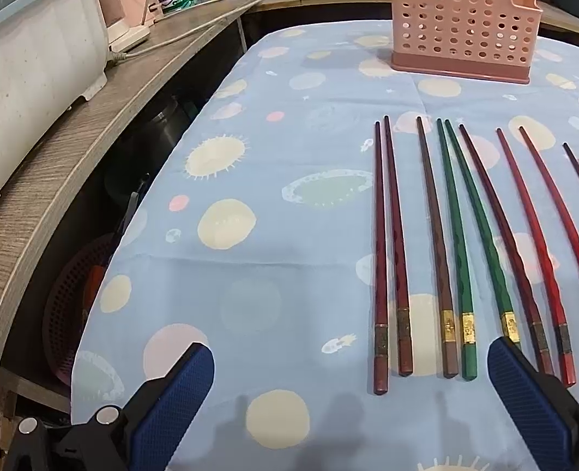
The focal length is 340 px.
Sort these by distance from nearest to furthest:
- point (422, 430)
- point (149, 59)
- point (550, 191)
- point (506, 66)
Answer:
1. point (422, 430)
2. point (550, 191)
3. point (506, 66)
4. point (149, 59)

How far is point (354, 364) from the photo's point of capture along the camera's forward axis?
17.4 centimetres

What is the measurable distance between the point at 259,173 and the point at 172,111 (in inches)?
15.36

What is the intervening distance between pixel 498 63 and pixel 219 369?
430 millimetres

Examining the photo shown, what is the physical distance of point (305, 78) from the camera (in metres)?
0.388

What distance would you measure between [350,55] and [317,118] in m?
0.166

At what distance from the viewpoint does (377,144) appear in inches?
11.03

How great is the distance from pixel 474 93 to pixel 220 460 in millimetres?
408

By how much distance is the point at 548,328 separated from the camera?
0.153 meters

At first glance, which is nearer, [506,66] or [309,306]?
[309,306]

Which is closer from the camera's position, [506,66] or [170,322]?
[170,322]

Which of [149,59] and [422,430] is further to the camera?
[149,59]

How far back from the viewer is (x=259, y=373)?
0.182 meters

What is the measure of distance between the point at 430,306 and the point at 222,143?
251 millimetres

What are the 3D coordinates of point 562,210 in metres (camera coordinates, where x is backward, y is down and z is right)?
(-0.196, -0.021, 0.209)

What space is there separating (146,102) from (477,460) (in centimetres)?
43.3

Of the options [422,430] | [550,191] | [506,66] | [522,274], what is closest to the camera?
[422,430]

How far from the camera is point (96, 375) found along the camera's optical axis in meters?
0.200

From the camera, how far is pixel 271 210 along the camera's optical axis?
0.257 m

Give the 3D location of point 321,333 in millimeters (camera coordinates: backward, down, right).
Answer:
(-190, 57, 18)

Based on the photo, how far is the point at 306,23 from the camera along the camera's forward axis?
2.092ft

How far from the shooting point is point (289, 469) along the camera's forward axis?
0.144m

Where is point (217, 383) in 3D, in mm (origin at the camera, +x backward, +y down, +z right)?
(-183, 86, -45)
